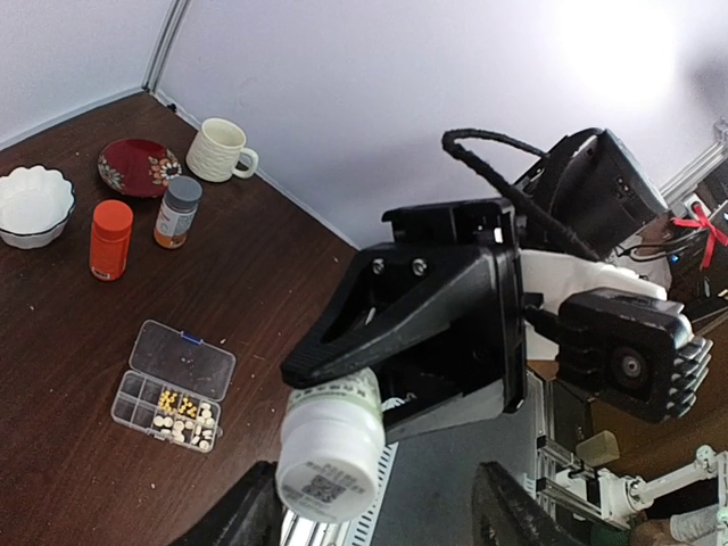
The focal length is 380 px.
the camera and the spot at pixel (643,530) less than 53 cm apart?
No
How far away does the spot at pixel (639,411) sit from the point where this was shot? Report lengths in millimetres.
~98 mm
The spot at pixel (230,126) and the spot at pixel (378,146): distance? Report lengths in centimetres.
~29.5 cm
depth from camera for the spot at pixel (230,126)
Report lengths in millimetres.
~665 mm
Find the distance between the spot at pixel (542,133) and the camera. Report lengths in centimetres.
~62.7 cm
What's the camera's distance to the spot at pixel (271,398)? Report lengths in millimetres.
~499 mm
